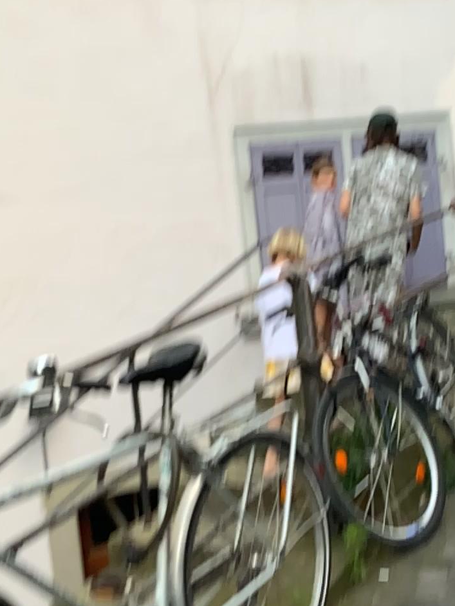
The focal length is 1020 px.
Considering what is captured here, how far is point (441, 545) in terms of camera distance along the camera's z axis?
3588mm

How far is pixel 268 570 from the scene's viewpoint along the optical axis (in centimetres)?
284

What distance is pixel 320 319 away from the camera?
3681 mm

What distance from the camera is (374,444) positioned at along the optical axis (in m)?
3.84

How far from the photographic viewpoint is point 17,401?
6.50 feet

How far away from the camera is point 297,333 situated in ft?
11.8

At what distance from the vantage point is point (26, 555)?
2171 mm

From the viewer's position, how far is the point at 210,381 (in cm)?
270

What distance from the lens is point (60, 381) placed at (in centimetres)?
202
